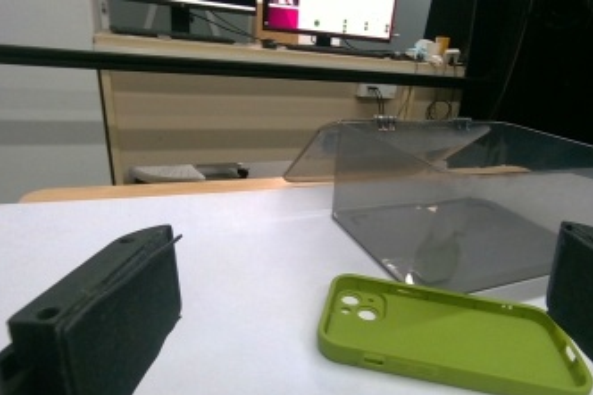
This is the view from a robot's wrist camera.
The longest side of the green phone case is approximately 0.154 m.
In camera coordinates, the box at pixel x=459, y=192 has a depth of 0.246 m.
